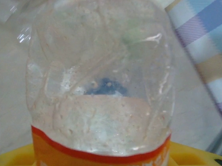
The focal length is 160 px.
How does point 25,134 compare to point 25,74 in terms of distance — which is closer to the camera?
point 25,134

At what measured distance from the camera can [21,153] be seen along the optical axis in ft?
0.206

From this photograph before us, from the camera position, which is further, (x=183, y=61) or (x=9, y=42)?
(x=183, y=61)

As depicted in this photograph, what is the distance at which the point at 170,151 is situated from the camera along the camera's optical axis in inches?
2.76

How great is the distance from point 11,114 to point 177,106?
1.277 feet

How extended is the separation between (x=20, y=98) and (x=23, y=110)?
18 millimetres

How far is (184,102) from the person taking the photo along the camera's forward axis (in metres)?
0.457

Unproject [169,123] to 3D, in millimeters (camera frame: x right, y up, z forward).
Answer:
(142, -99, 379)

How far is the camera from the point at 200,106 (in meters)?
0.502

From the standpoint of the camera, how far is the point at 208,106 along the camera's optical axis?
1.750 feet

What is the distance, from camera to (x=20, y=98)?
0.211 m

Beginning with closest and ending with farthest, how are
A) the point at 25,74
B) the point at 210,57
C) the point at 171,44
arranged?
the point at 25,74, the point at 171,44, the point at 210,57

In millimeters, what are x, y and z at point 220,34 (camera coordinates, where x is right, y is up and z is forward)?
(398, 175, 583)

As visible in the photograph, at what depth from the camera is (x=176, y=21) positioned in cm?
68.4

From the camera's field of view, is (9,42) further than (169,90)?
No

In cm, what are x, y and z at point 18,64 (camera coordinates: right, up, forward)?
(-13.9, 2.8, 22.8)

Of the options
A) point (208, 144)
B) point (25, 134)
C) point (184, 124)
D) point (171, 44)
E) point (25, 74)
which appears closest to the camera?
point (25, 134)

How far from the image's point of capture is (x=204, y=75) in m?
0.643

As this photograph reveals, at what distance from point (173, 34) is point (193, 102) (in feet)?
0.935

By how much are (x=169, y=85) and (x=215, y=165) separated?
417 mm

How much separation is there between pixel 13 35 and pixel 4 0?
0.053 meters

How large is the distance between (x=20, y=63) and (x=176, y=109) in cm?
37.7

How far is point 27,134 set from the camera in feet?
0.648
